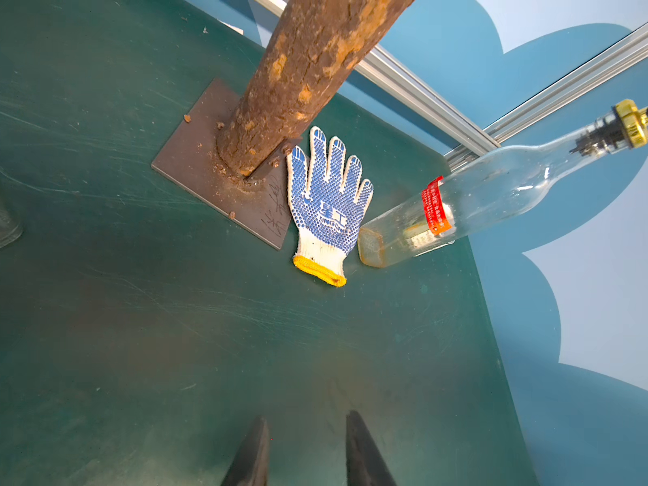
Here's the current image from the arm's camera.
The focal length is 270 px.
Question: depth from camera for pixel (x=30, y=309)
[centimeters]
Answer: approx. 15.9 cm

Question: Give the depth of pixel (x=145, y=424) relative to the camera. [centimeters]
Answer: approx. 17.6 cm

Question: How far off is pixel (x=412, y=90) from whoever took this picture, in centimeters?
Answer: approx. 46.5 cm

